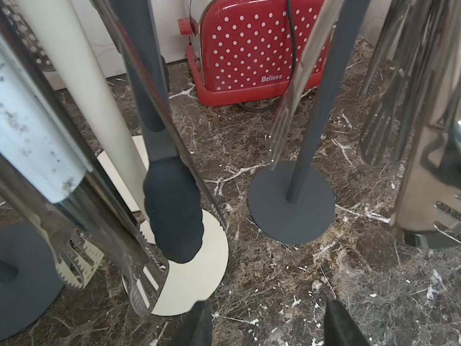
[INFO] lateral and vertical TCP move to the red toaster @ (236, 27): 46 millimeters to the left, 79 millimeters up
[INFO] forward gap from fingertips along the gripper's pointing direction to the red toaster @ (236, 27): 401 millimeters
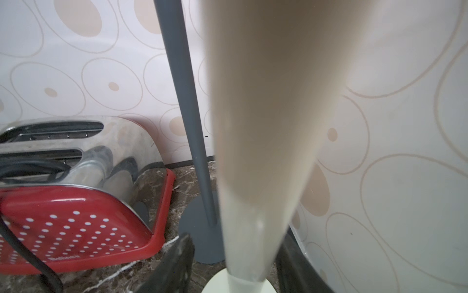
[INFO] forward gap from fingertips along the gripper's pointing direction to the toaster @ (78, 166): 108 millimeters
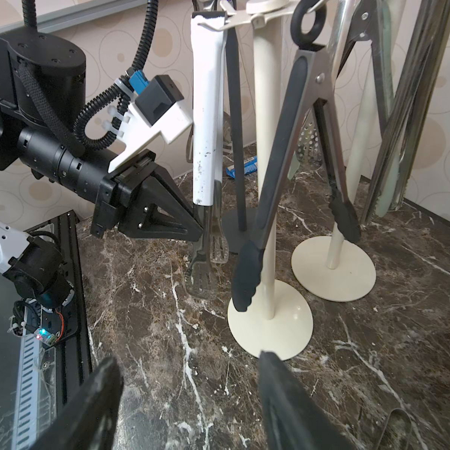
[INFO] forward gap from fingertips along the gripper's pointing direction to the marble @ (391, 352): 189 millimeters
